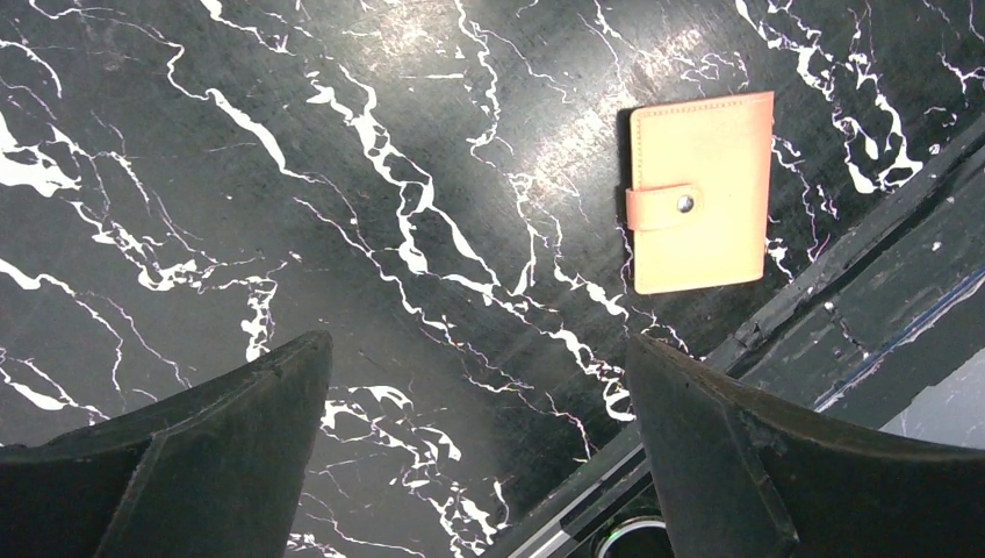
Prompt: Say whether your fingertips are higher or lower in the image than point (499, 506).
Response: higher

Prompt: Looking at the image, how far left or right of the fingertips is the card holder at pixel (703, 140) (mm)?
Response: right by 119mm

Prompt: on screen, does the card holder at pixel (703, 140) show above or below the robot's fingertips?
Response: above

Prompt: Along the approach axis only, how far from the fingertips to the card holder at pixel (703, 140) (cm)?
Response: 14.7cm

